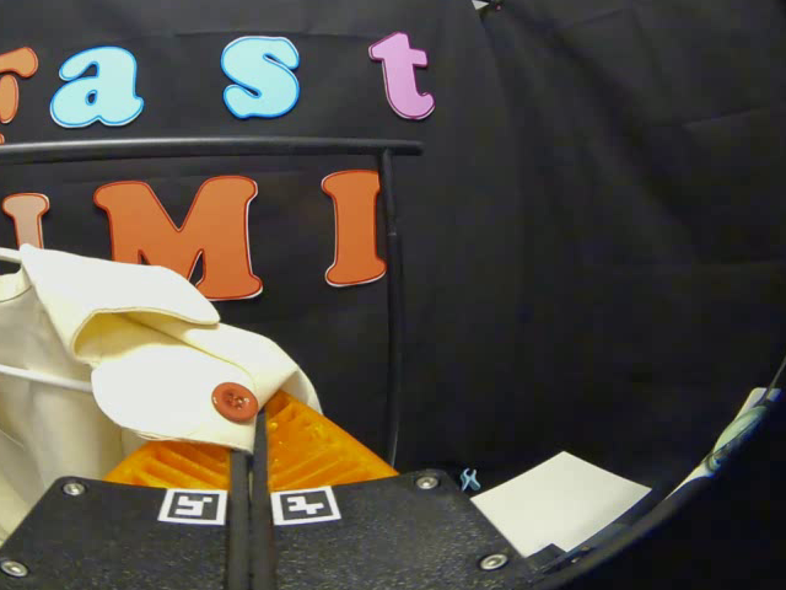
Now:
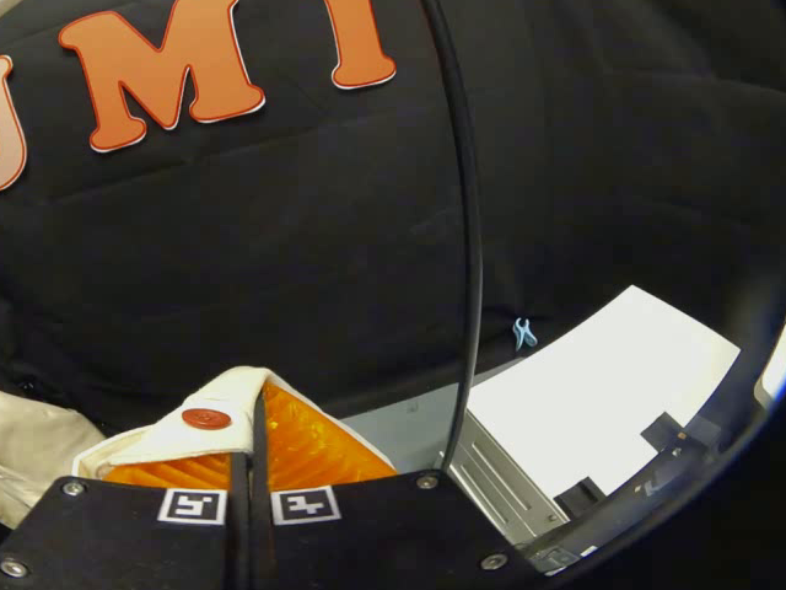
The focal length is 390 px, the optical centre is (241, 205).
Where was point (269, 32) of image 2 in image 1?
[278, 228]
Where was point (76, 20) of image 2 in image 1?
[112, 183]
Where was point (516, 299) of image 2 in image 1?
[464, 455]
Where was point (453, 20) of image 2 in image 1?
[450, 217]
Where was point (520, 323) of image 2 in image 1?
[467, 473]
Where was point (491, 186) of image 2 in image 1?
[455, 368]
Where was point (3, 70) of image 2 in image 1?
[39, 208]
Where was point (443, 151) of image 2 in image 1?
[414, 340]
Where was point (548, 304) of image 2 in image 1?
[497, 456]
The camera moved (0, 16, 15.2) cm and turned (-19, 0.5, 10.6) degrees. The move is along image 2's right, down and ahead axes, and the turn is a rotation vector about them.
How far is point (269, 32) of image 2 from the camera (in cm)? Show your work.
Match in image 1: (278, 228)
Lens distortion: too large to triangulate
Depth by eye ≈ 79.2 cm
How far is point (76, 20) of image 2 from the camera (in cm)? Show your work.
Match in image 1: (112, 183)
Lens distortion: too large to triangulate
Depth by eye ≈ 71.5 cm
